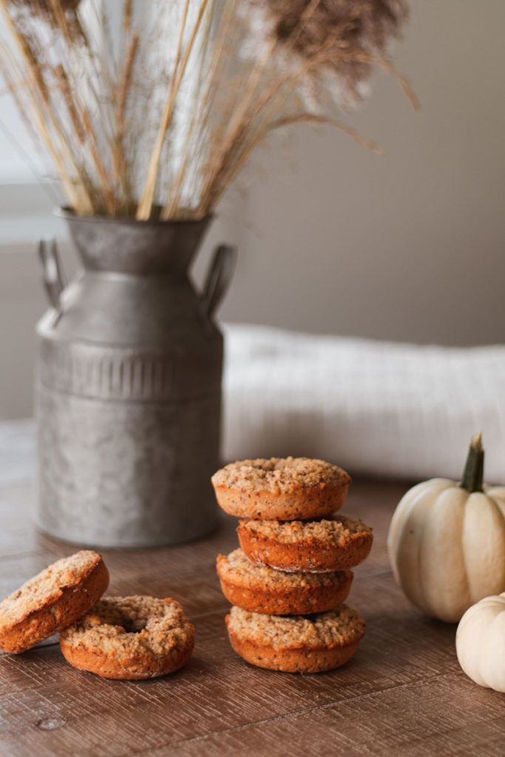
Pick the farther one: the galvanized metal milk can or the donut lying flat at (280, 487). -> The galvanized metal milk can.
Is the stack of donut at (290, 563) out past 140 cm from the camera? True or false? -> False.
Which one's nearer, the spot at (51, 520) or the spot at (456, 542)? -> The spot at (456, 542).
is the spot at (234, 392) nearer to camera compared to the baked pumpkin donut at (280, 588)
True or false? -> False.
For this image, determine the depth of the spot at (55, 15). I need it in cm. -> 91.7 cm.
